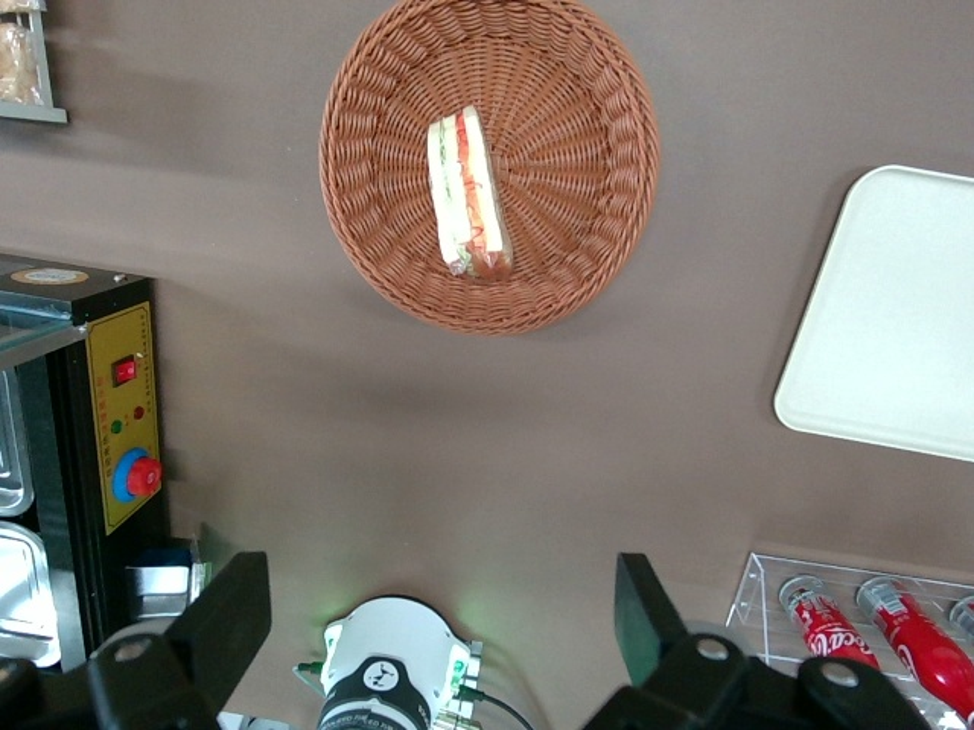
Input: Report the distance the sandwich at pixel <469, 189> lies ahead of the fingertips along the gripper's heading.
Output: About 0.336 m, forward only.
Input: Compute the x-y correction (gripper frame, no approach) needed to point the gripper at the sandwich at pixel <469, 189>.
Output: It's 0.003 m left and 0.145 m up in the gripper's frame.
